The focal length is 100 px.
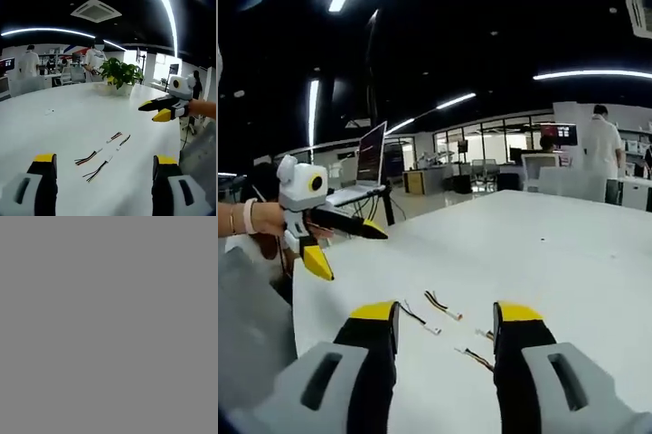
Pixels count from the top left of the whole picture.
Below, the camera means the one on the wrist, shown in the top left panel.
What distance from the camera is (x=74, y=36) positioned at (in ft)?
13.49

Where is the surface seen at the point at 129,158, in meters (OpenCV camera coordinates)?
(0.060, 0.144, 0.236)

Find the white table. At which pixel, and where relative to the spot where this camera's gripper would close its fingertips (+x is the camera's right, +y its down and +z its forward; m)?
(54, 130), offset (-0.195, 0.027, 0.182)

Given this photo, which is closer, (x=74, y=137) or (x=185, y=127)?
(x=74, y=137)

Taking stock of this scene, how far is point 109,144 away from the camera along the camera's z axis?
0.932ft

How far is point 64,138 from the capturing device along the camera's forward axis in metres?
0.28

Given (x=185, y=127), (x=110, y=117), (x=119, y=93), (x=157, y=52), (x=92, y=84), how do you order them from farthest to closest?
1. (x=157, y=52)
2. (x=185, y=127)
3. (x=92, y=84)
4. (x=119, y=93)
5. (x=110, y=117)

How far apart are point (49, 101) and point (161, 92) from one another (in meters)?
1.53

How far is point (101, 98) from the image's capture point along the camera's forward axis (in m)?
0.68

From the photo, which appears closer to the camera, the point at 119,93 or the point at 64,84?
the point at 119,93

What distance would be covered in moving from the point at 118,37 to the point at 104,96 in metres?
5.05

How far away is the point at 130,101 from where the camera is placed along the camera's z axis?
0.71 m

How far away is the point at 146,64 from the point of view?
4916 mm

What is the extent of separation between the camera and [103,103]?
1.999 feet

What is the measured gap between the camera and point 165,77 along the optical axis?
4372mm

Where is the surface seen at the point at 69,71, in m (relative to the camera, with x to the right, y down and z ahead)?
(-1.182, -1.117, 2.581)

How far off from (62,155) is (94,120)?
0.22m

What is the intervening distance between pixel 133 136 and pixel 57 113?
36.7cm
